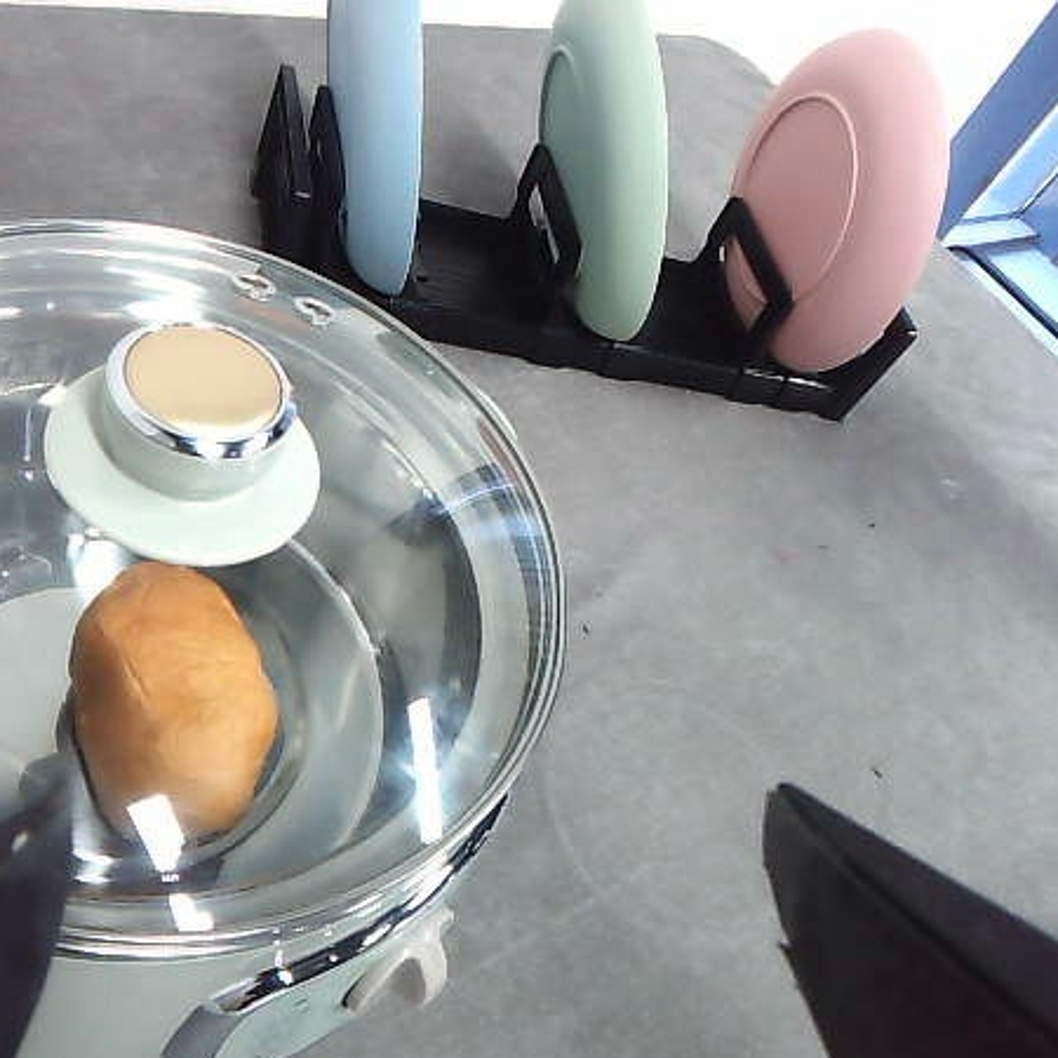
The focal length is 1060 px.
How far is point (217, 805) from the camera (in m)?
0.321
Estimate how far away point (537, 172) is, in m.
0.675
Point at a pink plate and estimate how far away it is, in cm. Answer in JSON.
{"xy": [840, 177], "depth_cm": 61.9}
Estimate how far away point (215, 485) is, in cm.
26.3
